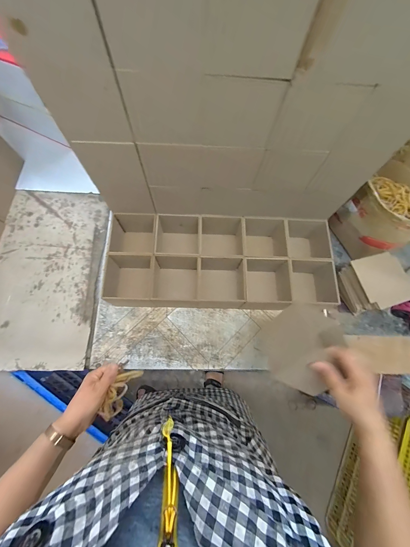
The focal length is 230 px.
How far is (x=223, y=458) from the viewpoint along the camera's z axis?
25.1cm

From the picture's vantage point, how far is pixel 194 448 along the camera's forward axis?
25.3cm

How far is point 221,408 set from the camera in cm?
47.5

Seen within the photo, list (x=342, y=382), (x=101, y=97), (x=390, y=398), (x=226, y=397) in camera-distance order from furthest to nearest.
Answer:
(x=390, y=398), (x=226, y=397), (x=101, y=97), (x=342, y=382)

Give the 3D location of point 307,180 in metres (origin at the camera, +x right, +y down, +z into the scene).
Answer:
(0.208, -0.189, 0.471)

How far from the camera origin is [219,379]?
118.6 centimetres

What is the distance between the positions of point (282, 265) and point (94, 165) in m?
0.487

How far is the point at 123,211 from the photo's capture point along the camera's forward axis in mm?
578

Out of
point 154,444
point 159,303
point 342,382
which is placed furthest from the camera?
point 159,303

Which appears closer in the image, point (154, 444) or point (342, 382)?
point (154, 444)

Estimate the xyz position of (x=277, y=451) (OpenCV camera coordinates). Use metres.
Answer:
(0.394, 0.971, 1.272)

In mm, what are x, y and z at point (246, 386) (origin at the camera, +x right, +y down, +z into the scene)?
(239, 656, 1347)

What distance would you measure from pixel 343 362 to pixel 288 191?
1.153 ft

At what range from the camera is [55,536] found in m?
0.174

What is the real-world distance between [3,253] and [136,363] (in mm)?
515

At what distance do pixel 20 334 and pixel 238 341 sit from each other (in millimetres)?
574

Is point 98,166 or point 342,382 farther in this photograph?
point 98,166

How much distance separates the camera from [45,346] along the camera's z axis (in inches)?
23.79

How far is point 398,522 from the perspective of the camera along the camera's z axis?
0.935ft

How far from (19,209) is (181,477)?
858 mm

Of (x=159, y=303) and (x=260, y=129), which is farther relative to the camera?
(x=159, y=303)

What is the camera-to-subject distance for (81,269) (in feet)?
2.215

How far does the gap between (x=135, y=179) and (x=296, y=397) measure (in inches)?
52.20
